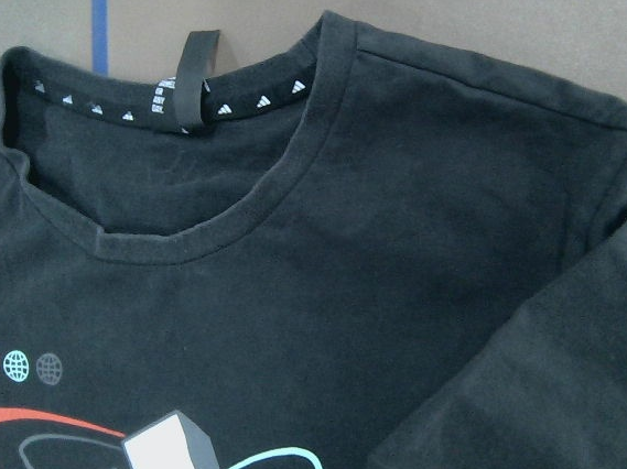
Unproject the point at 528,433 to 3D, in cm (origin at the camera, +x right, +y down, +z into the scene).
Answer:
(8.0, 7.4, 18.6)

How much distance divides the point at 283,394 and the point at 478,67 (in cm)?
17.2

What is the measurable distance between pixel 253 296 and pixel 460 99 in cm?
13.1

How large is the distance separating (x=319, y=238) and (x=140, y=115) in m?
0.12

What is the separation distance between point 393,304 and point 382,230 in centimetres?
3.3

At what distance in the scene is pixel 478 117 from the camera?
0.716 feet

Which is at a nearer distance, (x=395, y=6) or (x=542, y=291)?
(x=542, y=291)

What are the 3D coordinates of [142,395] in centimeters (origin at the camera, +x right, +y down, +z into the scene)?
(-8.8, 8.4, 26.4)

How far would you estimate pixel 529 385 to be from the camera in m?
0.19

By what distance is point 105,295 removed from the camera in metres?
0.27

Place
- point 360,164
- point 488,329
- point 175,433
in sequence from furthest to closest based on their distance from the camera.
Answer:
point 175,433 → point 360,164 → point 488,329

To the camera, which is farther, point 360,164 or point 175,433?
point 175,433

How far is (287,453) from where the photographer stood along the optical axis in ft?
0.79

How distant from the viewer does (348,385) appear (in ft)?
0.76

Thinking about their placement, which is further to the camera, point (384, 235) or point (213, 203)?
point (213, 203)

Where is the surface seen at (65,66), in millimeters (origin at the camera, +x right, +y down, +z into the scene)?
(-133, -90, 278)

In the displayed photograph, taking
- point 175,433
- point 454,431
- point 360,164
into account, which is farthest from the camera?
point 175,433

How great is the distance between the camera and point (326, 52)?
229mm

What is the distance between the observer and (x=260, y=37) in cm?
25.5

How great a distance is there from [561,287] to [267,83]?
160 millimetres

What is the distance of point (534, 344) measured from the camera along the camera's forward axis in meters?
0.20

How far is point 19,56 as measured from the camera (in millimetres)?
283
